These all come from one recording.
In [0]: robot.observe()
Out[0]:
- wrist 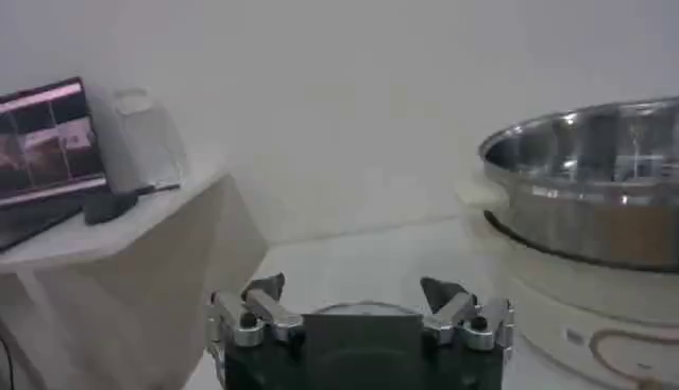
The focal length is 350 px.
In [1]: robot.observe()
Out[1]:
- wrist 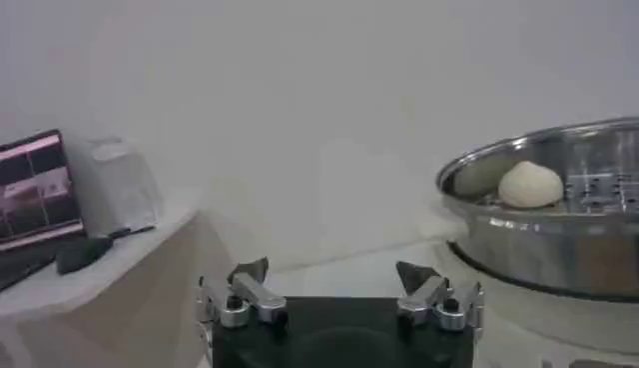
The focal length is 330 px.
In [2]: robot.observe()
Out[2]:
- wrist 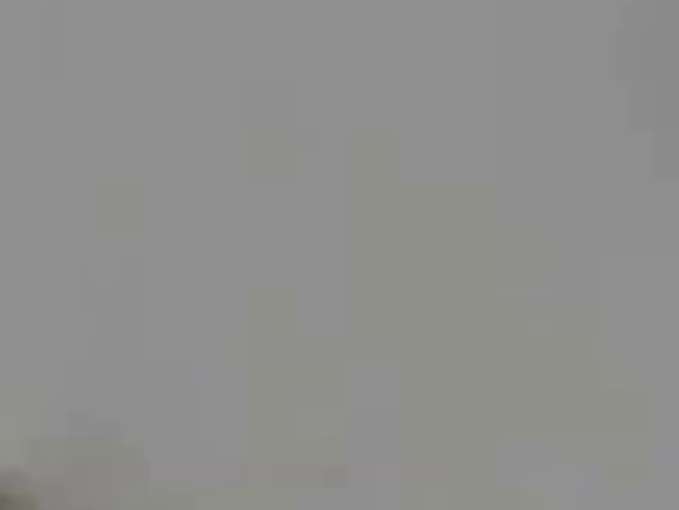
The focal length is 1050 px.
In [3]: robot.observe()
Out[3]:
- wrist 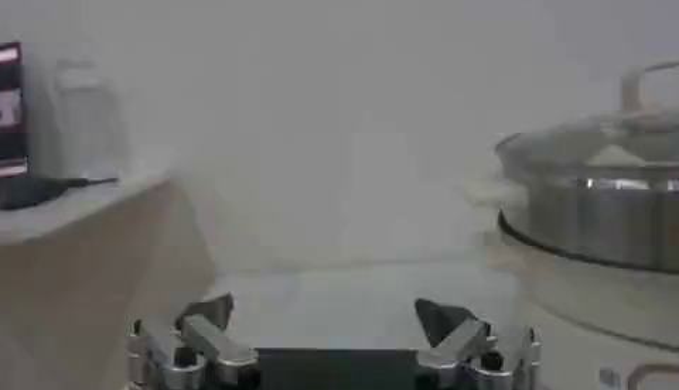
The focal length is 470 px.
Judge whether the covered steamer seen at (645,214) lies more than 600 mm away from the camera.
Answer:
No.
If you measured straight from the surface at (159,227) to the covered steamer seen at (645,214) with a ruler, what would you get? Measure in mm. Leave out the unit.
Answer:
759
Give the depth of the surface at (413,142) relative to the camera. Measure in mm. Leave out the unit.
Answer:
769
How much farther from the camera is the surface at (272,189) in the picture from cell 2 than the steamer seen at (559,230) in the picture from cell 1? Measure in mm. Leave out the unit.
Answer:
457
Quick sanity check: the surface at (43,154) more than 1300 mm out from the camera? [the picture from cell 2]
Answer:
No.
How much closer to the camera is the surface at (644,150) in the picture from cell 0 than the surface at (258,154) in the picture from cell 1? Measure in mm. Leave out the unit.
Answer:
278
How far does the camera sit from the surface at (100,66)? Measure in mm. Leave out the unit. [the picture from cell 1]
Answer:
718
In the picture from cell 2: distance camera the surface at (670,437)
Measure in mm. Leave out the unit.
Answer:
702
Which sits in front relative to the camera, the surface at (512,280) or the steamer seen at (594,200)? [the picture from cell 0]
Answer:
steamer seen at (594,200)
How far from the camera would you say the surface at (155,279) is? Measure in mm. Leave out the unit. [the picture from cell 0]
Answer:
937
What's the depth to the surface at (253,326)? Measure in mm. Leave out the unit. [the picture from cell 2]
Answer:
723
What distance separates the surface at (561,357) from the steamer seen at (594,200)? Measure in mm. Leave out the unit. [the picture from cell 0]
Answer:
196
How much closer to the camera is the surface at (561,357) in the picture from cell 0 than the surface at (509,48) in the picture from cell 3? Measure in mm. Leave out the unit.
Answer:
356
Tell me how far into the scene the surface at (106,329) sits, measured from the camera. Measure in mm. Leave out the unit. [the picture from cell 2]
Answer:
736
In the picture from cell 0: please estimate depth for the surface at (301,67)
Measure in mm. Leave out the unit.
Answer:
697
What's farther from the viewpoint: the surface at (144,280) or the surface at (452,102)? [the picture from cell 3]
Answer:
surface at (144,280)
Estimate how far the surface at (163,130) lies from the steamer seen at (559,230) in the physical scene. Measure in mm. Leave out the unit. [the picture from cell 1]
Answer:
741
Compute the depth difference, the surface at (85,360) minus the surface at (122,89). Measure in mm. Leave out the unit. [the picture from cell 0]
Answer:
331
